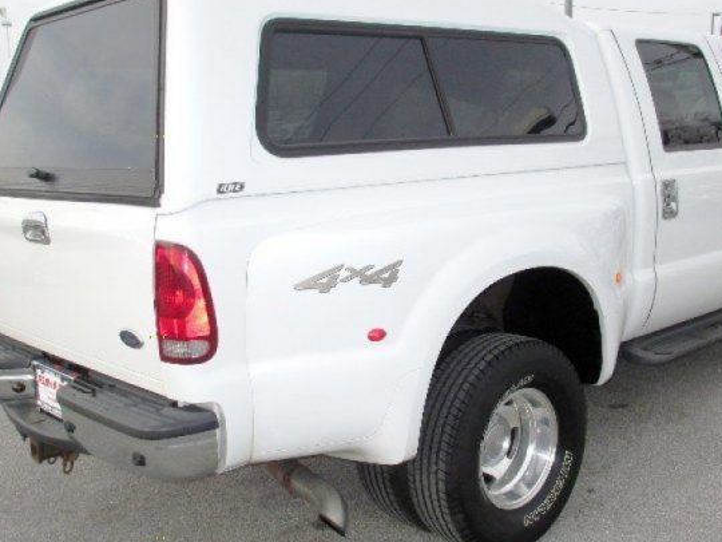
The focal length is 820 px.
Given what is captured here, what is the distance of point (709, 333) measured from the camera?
13.3 ft

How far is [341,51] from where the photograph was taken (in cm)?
271

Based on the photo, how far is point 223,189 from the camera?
2368mm

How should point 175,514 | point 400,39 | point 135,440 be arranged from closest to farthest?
1. point 135,440
2. point 400,39
3. point 175,514

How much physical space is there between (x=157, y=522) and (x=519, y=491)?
149 centimetres

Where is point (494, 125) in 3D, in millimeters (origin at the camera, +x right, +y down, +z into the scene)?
(508, -556, 3104)

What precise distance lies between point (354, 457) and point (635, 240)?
170cm

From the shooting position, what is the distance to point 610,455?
383 centimetres

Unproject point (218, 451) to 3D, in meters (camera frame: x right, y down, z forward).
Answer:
(-0.41, 0.52, 2.39)

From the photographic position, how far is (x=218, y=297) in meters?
2.33

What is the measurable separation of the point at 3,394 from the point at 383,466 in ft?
4.61

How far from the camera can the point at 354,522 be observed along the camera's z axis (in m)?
3.38

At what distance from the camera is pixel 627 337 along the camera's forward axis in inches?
148

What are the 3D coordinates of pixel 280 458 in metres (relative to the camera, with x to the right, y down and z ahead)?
(-0.25, 0.58, 2.56)

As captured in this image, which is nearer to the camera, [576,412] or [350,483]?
[576,412]

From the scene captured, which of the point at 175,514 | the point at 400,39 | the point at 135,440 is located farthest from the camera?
the point at 175,514

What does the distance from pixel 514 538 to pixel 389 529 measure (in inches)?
22.3

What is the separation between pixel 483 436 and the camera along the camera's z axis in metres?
2.80

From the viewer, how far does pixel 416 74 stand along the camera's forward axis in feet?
9.51

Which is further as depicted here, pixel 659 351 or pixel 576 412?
pixel 659 351

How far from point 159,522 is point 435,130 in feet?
6.40

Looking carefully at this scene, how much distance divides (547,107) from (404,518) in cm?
172

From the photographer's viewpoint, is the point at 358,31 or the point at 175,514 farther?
the point at 175,514
